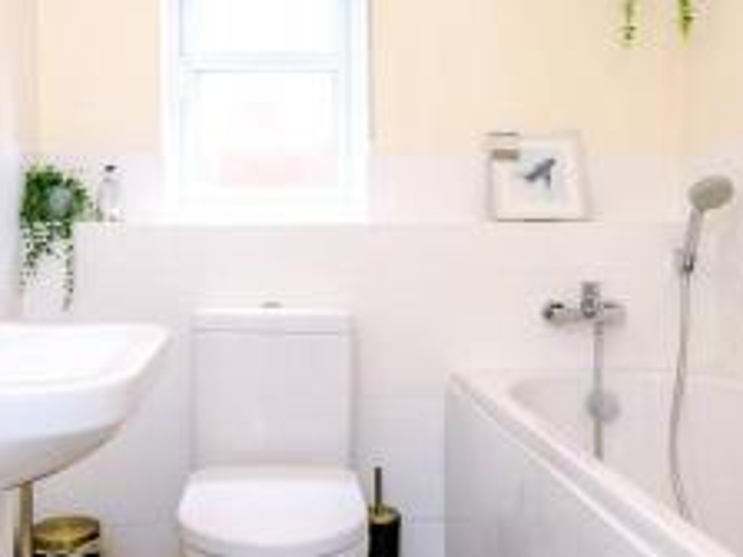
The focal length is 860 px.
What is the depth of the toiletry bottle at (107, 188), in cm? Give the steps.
Opposite edges: (109, 163), (108, 222)
Physical size ≈ 16.0 cm
Size in the image = sqrt((109 - 108)^2 + (222 - 163)^2) = 59 px
Depth = focal length * physical size / size in the image = 860 * 16.0 / 59 = 233.2 cm
